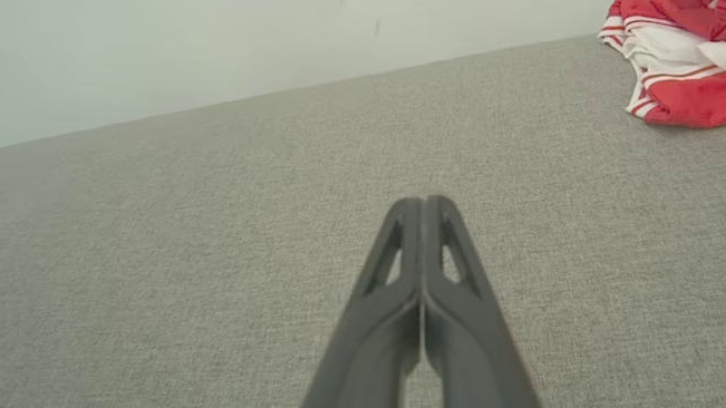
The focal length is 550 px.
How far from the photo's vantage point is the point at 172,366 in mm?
251

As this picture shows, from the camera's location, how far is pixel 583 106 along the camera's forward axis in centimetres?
32.5

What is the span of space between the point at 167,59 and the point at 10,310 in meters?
0.468

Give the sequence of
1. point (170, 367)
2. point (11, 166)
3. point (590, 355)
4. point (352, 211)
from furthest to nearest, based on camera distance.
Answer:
point (11, 166) → point (352, 211) → point (170, 367) → point (590, 355)

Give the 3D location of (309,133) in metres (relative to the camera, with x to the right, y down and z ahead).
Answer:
(-0.037, -0.051, 0.398)

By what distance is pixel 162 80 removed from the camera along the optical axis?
28.99 inches

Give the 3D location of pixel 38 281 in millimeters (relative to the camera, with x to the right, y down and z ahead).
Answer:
(-182, 44, 334)

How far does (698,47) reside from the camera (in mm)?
293

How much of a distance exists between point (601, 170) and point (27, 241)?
35.3 cm

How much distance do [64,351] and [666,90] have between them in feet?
1.105

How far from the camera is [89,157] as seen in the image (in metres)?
0.480

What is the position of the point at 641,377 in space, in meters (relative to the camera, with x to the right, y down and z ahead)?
(0.097, 0.061, 0.179)

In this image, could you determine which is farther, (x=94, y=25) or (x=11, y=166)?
(x=94, y=25)

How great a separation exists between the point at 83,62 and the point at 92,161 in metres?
0.341

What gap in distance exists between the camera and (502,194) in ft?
0.905

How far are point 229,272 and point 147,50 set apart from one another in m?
0.523

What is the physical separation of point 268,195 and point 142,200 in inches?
3.75

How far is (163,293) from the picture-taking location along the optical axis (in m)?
0.291

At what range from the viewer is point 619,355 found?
188 millimetres

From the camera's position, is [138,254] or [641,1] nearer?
[138,254]

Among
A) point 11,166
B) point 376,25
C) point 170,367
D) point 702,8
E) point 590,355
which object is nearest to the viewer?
point 590,355

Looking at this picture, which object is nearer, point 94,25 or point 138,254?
point 138,254

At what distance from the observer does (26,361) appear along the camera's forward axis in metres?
0.283
